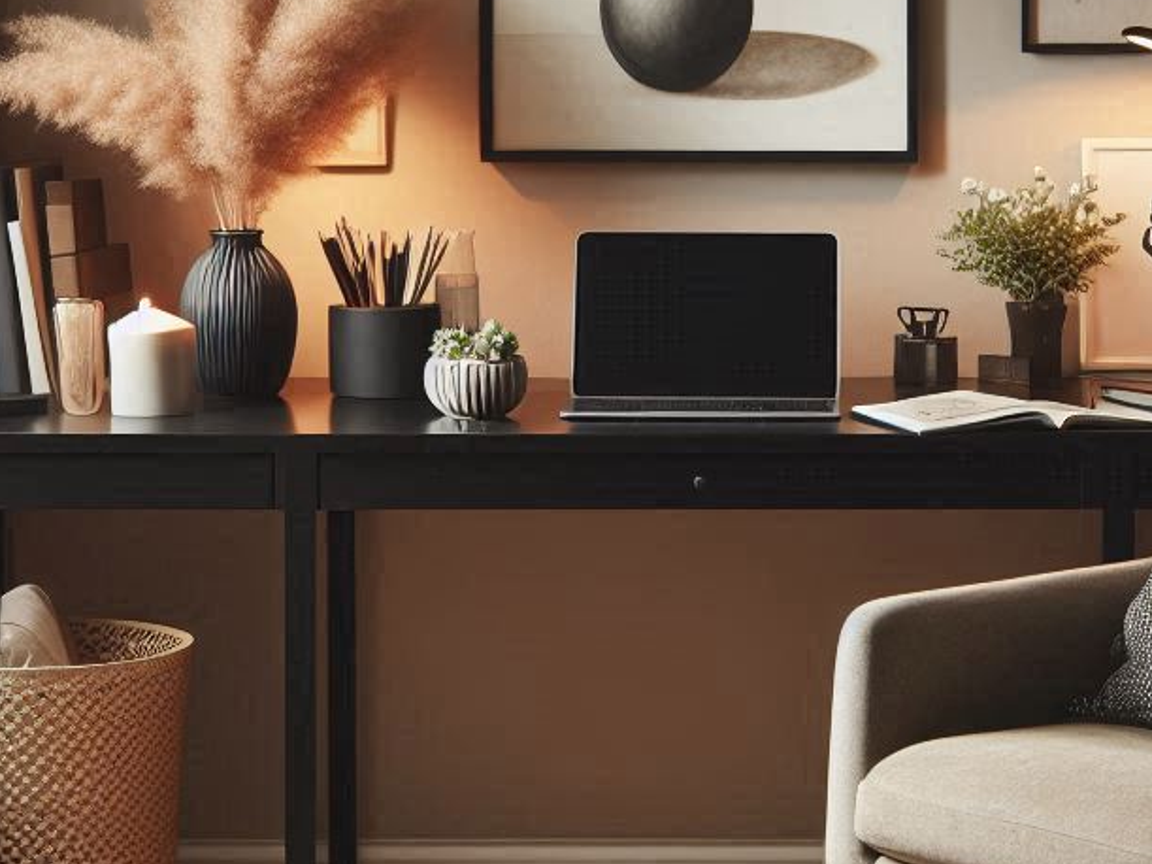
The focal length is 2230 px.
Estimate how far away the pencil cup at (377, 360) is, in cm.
285.2
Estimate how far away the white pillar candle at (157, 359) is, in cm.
269.1
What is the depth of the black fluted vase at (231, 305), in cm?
284.2
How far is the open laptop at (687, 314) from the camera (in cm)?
281.6
